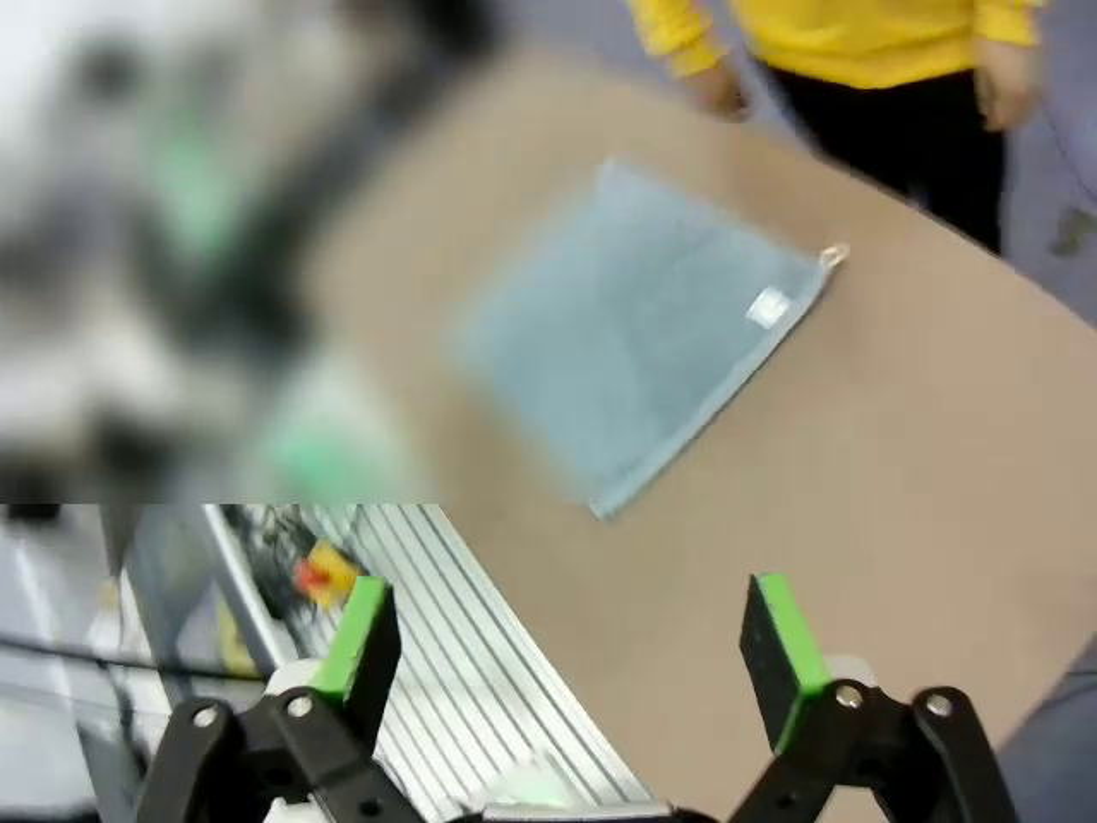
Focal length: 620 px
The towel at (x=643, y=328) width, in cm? I'd put it at 33.3 cm.
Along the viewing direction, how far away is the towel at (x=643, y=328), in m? About 0.657 m.
